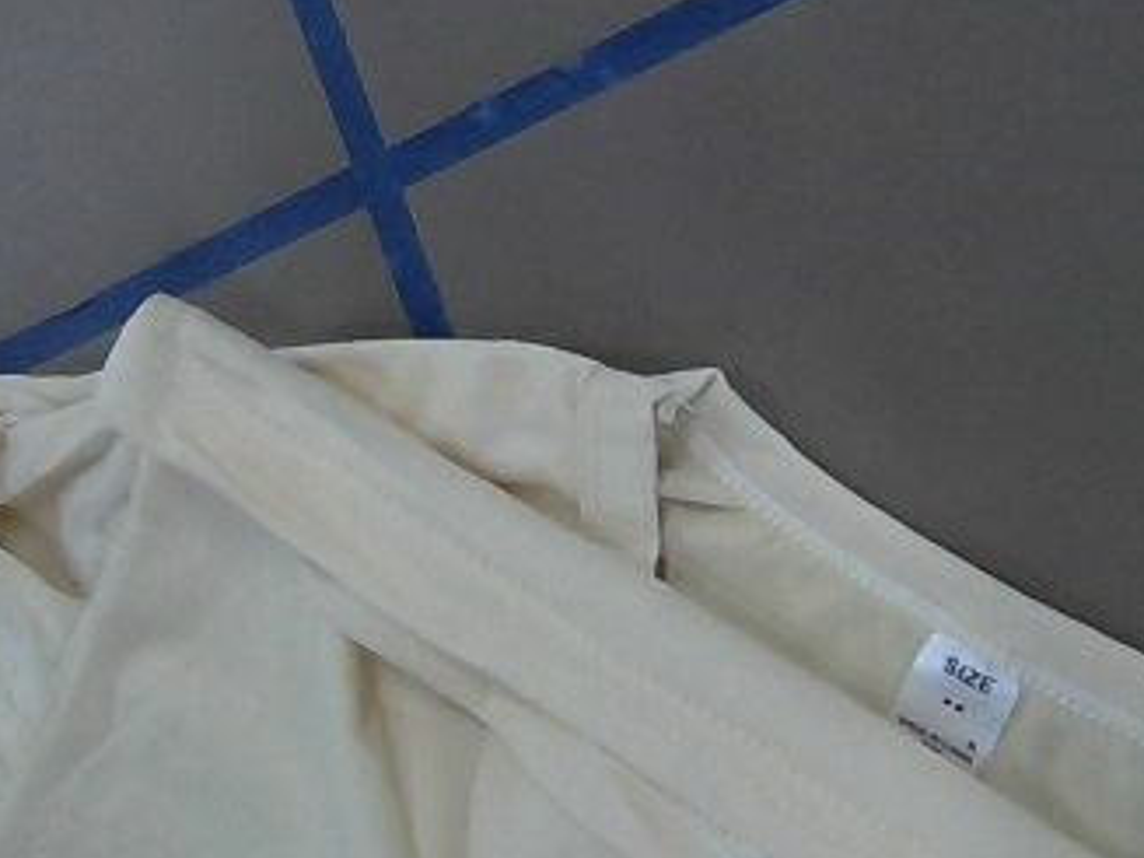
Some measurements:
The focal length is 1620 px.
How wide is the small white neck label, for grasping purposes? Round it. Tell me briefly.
2 cm

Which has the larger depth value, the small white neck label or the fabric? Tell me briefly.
Farther: the fabric

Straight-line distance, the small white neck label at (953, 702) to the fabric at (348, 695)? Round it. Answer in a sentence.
It's about 14 cm.

